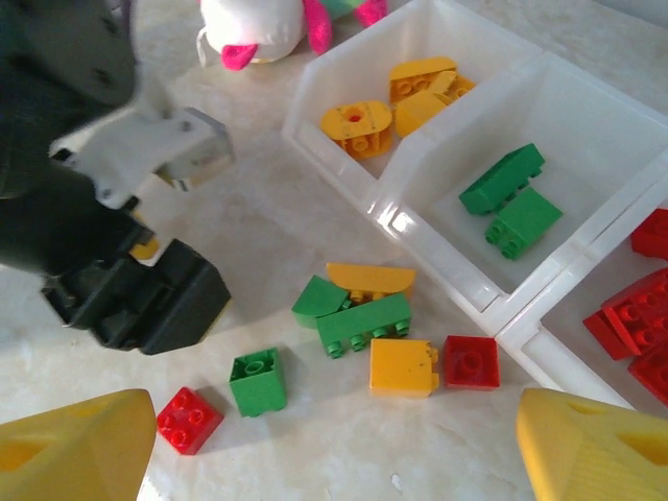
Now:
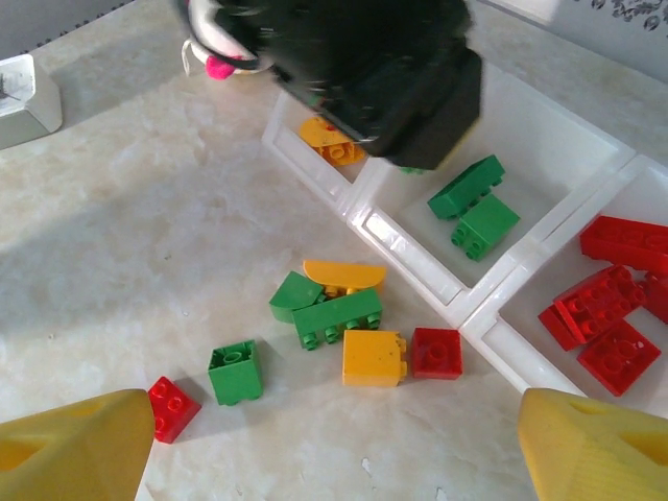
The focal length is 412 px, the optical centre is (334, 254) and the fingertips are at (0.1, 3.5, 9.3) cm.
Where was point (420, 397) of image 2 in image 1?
[453, 410]
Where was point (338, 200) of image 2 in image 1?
[362, 197]
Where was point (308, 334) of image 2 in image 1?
[333, 343]
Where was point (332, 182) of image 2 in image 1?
[355, 177]
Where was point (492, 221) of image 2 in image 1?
[530, 217]
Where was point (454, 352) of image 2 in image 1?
[490, 362]
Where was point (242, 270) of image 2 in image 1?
[264, 274]
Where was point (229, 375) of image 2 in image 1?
[251, 386]
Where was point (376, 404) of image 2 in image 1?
[406, 416]
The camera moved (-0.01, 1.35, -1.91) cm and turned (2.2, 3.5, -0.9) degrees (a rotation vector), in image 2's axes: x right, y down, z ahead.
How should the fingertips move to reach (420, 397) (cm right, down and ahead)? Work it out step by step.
Same point in image 1: (453, 410)
Lens distortion: small
Without the rotation = (453, 410) rotated by (-2.2, -3.5, 0.9) degrees = (425, 427)
Shift in y = 427 - 397 = 30 px
Pixels from centre = 427 - 254 = 173 px
Depth = (focal length × move down - pixels from centre × move ahead) / shift = (412 × 1.35 - 173 × (-1.91)) / 30 = (556.2 - (-330.43)) / 30 = 886.63 / 30 = 29.6 cm
Right of the camera = (x - centre x) × depth / focal length = (420 - 334) × 29.6 / 412 = 6.2 cm
Down from the camera = (y - centre y) × depth / focal length = (397 - 254) × 29.6 / 412 = 10.3 cm
Offset = (right, down, depth) - fingertips = (6.2, 10.3, 29.6) - (0.1, 3.5, 9.3) = (6.1, 6.8, 20.3) cm
Between the fingers? no
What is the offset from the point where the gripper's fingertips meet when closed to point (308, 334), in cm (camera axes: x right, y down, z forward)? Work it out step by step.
Same point in image 1: (333, 343)
Lens distortion: small
Without the rotation = (333, 343) rotated by (-2.2, -3.5, 0.9) degrees = (306, 360)
Shift in y = 360 - 334 = 26 px
Pixels from centre = 360 - 254 = 106 px
Depth = (focal length × move down - pixels from centre × move ahead) / shift = (412 × 1.35 - 106 × (-1.91)) / 26 = (556.2 - (-202.46)) / 26 = 758.66 / 26 = 29.2 cm
Right of the camera = (x - centre x) × depth / focal length = (308 - 334) × 29.2 / 412 = -1.8 cm
Down from the camera = (y - centre y) × depth / focal length = (334 - 254) × 29.2 / 412 = 5.7 cm
Offset = (right, down, depth) - fingertips = (-1.8, 5.7, 29.2) - (0.1, 3.5, 9.3) = (-1.9, 2.2, 19.9) cm
Between the fingers? no
